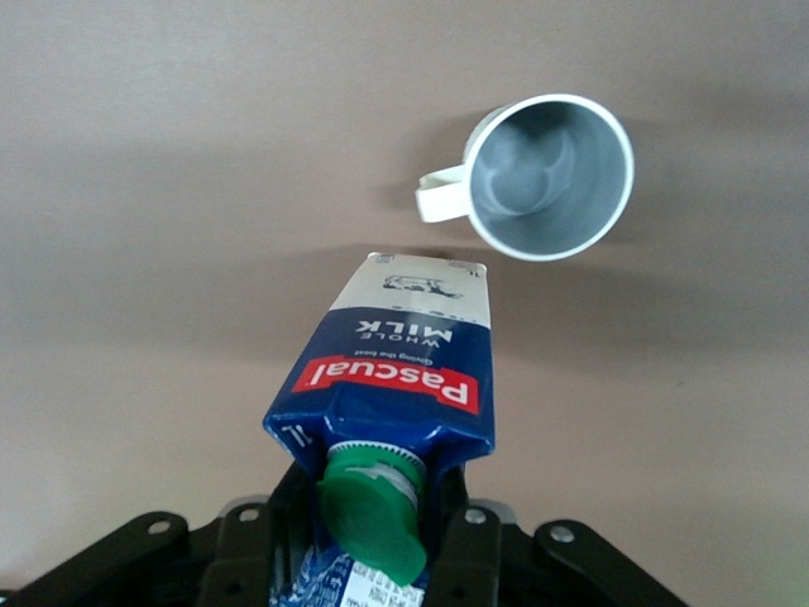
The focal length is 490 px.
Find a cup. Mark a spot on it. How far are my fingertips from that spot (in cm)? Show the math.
Where the fingertips would meet: pixel (377, 494), depth ≈ 16.4 cm
Cup: pixel (544, 180), depth ≈ 33.1 cm
Forward = object depth − fingertip depth = 33.1 − 16.4 = 16.7 cm
Right of the fingertips ≈ 10.2 cm
Down from the fingertips ≈ -14.9 cm
Total distance = √(forward² + right² + down²) = √(16.7² + 10.2² + (-14.9)²) = 24.6 cm
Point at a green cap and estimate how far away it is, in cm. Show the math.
Position in the image: (372, 486)
Edge pixels: (370, 442), (372, 566)
Size in pixels = √((372 − 370)² + (566 − 442)²) = 124 px
Real size ≈ 3.2 cm
Depth = focal length × real size / size in pixels = 490 × 3.2 / 124 = 12.6 cm
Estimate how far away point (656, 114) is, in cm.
31.4
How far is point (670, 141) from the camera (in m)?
0.319
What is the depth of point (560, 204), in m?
0.322
